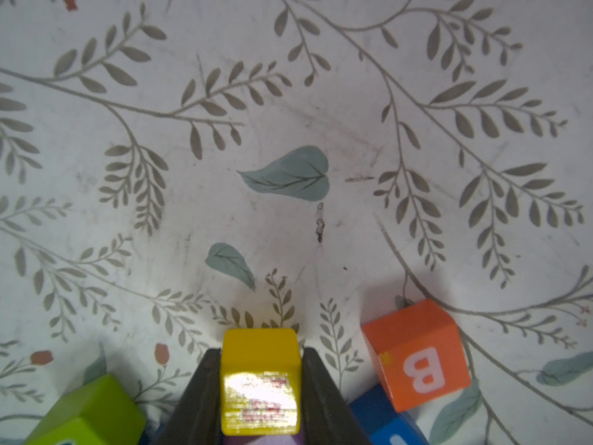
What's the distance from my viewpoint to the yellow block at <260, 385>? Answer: ~85 millimetres
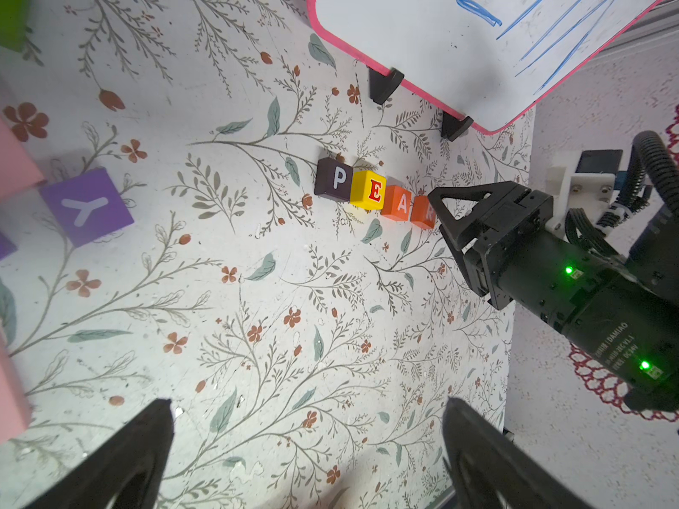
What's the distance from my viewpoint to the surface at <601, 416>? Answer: ~621 millimetres
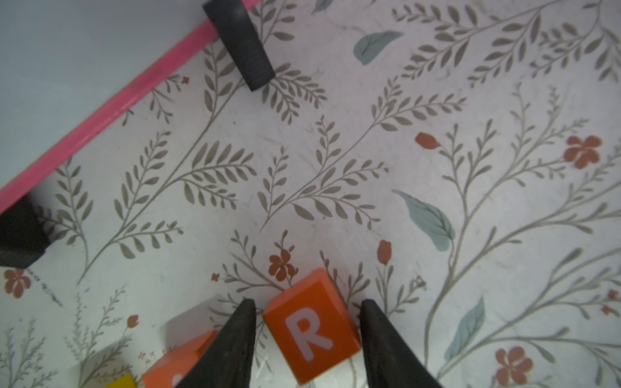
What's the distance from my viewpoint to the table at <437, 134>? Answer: ~98 millimetres
